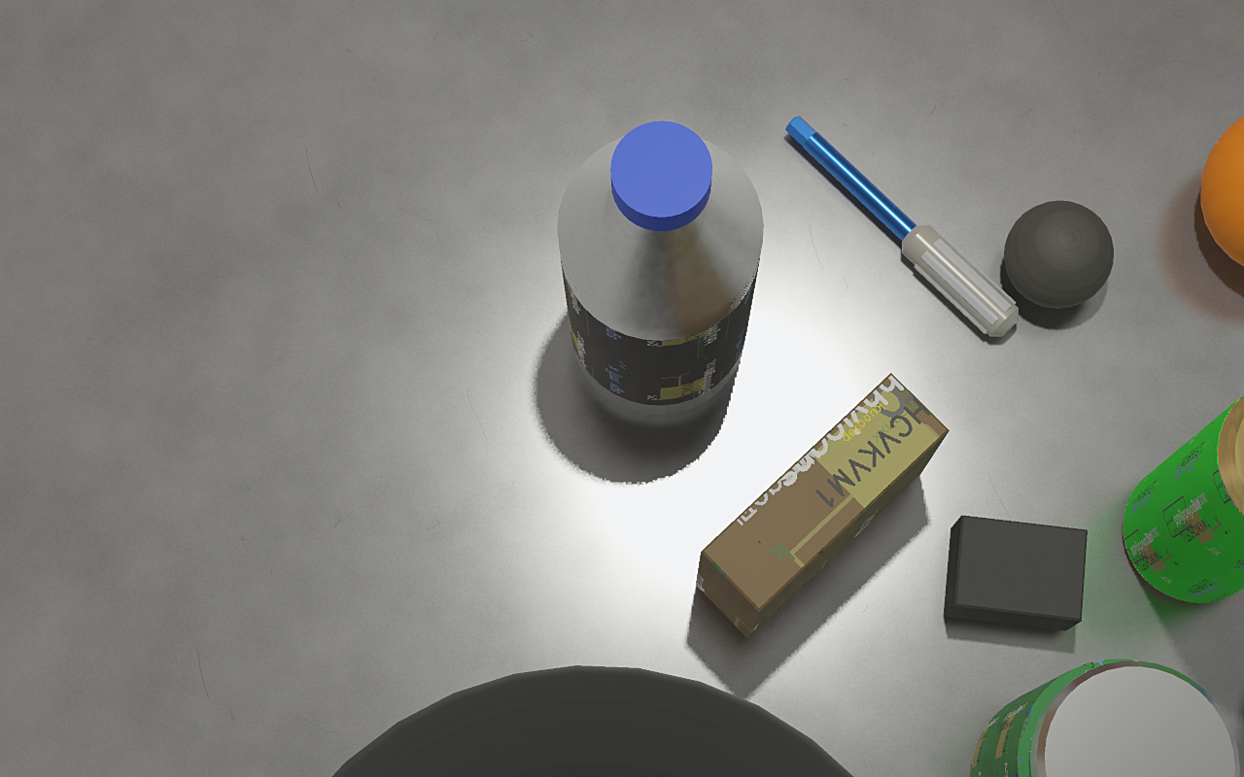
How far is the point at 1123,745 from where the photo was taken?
1.967ft

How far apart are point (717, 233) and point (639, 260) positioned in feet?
0.084

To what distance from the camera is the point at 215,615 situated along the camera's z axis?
0.731m

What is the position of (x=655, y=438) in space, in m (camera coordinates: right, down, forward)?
(0.013, 0.019, 0.745)

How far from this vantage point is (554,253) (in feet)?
2.503

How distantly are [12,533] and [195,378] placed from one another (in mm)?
88

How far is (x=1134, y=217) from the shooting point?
0.764 metres

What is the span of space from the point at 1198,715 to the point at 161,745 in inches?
14.20

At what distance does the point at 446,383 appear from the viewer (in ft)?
2.464

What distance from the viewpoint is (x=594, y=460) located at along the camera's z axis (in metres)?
0.743

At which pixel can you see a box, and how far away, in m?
(818, 505), 0.662 m

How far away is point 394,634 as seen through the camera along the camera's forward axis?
72.8 centimetres

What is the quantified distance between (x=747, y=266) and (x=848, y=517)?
0.093 m

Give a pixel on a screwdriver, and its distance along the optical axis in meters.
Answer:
(919, 242), 0.747 meters

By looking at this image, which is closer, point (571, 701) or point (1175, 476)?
point (1175, 476)

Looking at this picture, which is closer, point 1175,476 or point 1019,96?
point 1175,476

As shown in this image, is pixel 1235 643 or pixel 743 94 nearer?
pixel 1235 643

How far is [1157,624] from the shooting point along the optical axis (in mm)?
726

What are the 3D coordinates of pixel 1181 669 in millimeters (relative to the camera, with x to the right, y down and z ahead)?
(202, 102, 722)
